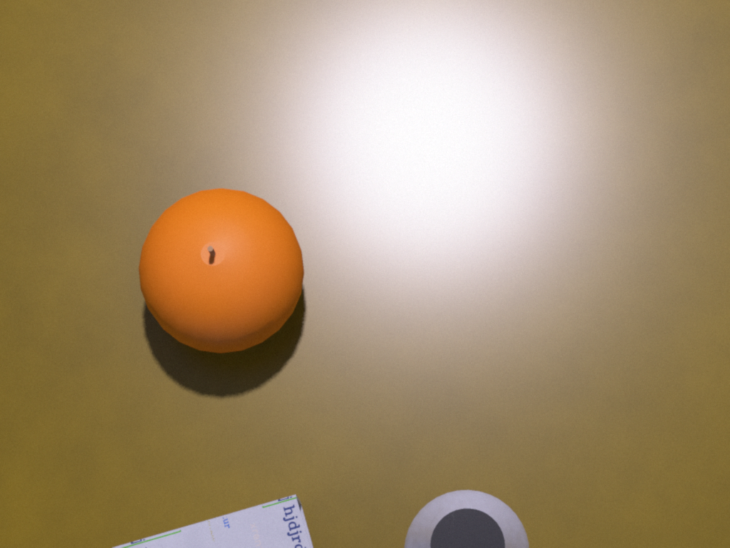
which one closer to camera, the spot at pixel (430,539) or the spot at pixel (228,372)?
Answer:
spot at pixel (430,539)
Is the spot at pixel (282,21) in excess of 70cm from the lens?
Answer:
Yes.
How far off is the spot at pixel (290,524) from whoever took this picture (cm)? A rough figure will do. Number only.
Answer:
89
Now find how far the spot at pixel (147,1) is from the spot at pixel (264,252). Use cm. A rough figure will do. Number only.
Answer:
17
What's the z-distance of the spot at pixel (264,252) from the camera (cm)? A rough figure will do. Number only.
Answer:
88
how far away is the spot at pixel (170,284) from the camera in this shot
Use cm. A rough figure will do. Number only.
Answer:
88
Give an estimate of the distance between the spot at pixel (170,284) and the spot at pixel (290,524). Use cm. A rough figure will do. Number only.
Answer:
12
